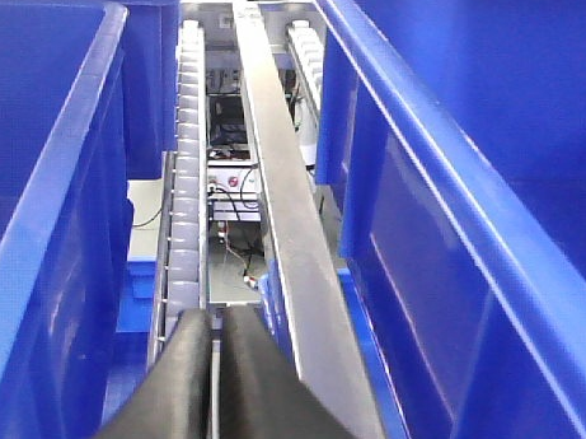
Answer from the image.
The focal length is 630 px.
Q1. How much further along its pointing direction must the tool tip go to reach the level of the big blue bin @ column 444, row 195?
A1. 11.0 centimetres

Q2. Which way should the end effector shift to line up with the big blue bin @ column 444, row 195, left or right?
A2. Right

